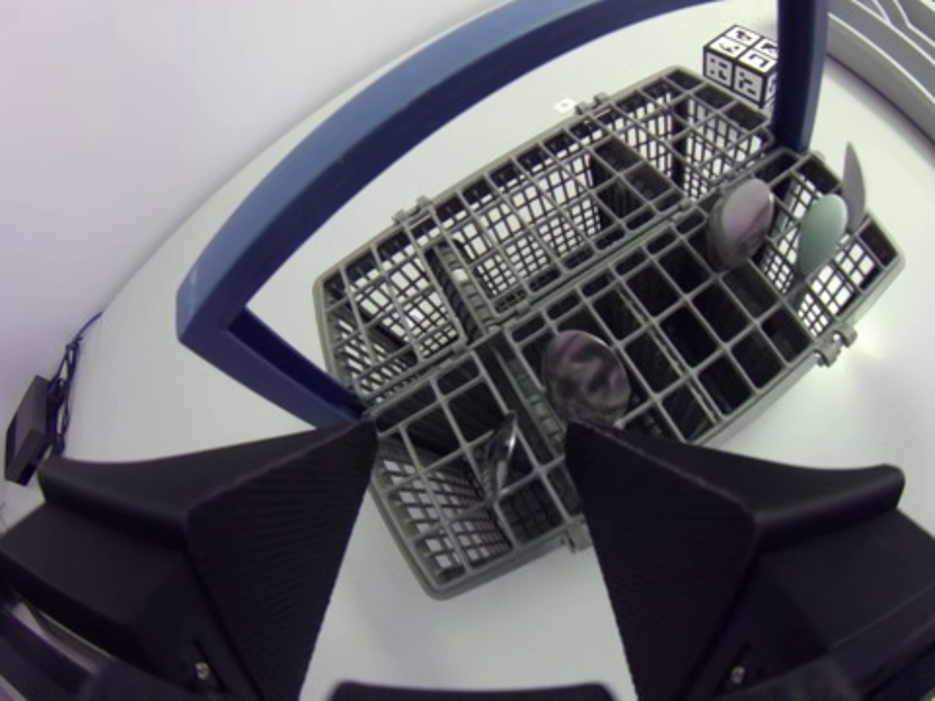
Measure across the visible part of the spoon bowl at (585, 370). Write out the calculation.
Real size ~ 2.6 cm
Edges: (542, 377), (628, 377)
Size in pixels = 628 - 542 = 86 px
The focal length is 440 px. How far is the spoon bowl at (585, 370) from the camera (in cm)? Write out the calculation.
Depth = focal length * real size / size in pixels = 440 * 2.6 / 86 = 13.3 cm
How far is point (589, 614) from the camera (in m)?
0.197
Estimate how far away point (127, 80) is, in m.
0.350
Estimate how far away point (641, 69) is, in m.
0.352
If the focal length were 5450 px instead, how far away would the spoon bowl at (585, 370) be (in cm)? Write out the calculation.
Depth = focal length * real size / size in pixels = 5450 * 2.6 / 86 = 164.8 cm
